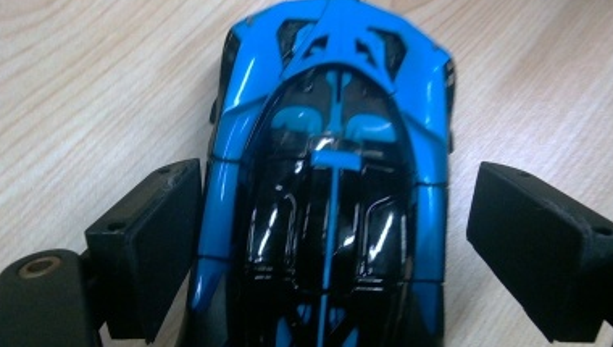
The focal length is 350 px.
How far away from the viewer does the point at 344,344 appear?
7.9 centimetres

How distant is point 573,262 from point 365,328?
42 mm

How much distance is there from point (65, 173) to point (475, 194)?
0.407 feet

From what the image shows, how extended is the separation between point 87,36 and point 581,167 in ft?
0.592

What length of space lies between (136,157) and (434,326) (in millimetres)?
100

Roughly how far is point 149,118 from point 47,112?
0.034 metres

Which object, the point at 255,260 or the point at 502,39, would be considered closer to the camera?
the point at 255,260

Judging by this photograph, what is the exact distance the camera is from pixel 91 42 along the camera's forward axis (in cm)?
12.3

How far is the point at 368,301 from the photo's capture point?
0.080 m

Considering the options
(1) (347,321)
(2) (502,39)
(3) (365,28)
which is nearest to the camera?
(1) (347,321)

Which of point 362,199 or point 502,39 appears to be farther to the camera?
point 502,39

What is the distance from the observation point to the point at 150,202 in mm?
70

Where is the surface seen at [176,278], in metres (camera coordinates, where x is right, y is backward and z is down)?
(-0.029, -0.078, 0.023)

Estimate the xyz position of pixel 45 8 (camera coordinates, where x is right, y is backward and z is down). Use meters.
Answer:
(-0.095, -0.125, -0.060)

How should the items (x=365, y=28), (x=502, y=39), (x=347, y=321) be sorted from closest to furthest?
(x=347, y=321)
(x=365, y=28)
(x=502, y=39)

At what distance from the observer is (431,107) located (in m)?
0.094

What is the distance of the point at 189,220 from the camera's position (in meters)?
0.083

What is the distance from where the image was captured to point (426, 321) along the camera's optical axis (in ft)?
0.243

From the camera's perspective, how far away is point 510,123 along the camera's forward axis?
124 mm

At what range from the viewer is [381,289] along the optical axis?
0.265 feet

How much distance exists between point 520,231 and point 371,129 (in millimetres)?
41

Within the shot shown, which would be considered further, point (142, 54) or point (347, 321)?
point (142, 54)

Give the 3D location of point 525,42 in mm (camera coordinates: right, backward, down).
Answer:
(83, -132, -50)
